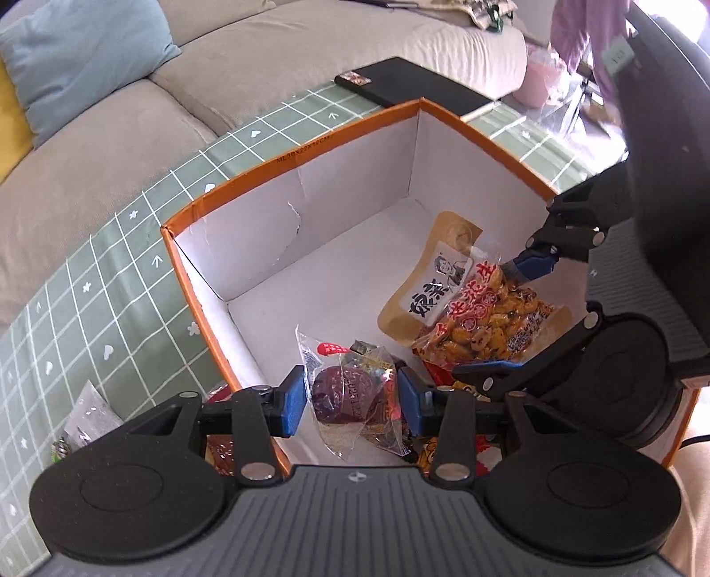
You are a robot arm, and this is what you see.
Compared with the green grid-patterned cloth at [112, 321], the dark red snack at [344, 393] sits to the right in the photo.
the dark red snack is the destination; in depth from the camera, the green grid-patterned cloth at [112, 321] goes closer
